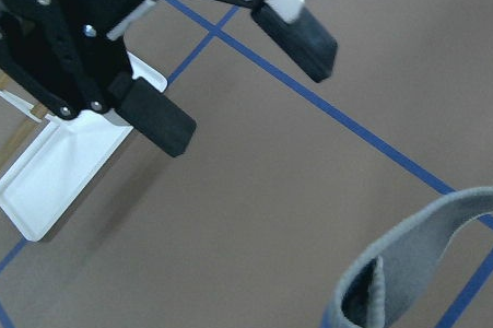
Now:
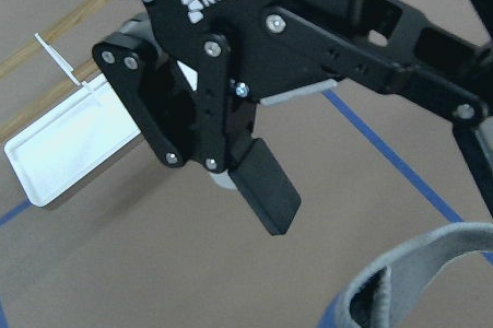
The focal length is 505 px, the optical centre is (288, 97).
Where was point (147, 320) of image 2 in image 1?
[155, 323]
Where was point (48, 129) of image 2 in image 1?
[28, 166]
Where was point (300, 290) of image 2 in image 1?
[287, 265]
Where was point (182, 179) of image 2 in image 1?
[161, 187]
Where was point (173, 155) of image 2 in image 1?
moved
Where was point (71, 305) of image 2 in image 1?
[84, 325]
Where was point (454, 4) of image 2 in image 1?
out of view
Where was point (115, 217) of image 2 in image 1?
[107, 235]
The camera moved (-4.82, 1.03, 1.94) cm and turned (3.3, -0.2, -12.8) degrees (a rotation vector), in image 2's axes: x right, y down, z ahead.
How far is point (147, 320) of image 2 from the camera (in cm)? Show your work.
Match in image 1: (155, 323)
Lens distortion: small
With the camera's turn undone = (155, 323) rotated by (-3.3, 0.2, 12.8) degrees = (102, 322)
Parallax in x = 102 − 147 = -45 px
Pixels from centre = 102 − 288 = -186 px
Depth = (focal length × move right − pixels from centre × move ahead) ÷ parallax = (505 × (-4.82) − (-186) × 1.94) ÷ (-45) = (-2434.1 − (-360.84)) ÷ (-45) = -2073.26 ÷ (-45) = 46.1 cm
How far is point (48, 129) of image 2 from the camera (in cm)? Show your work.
Match in image 1: (28, 166)
Lens distortion: small
With the camera's turn undone = (28, 166) rotated by (-3.3, 0.2, 12.8) degrees = (17, 136)
Parallax in x = 17 − 48 = -31 px
Pixels from centre = 17 − 288 = -271 px
Depth = (focal length × move right − pixels from centre × move ahead) ÷ parallax = (505 × (-4.82) − (-271) × 1.94) ÷ (-31) = (-2434.1 − (-525.74)) ÷ (-31) = -1908.36 ÷ (-31) = 61.6 cm
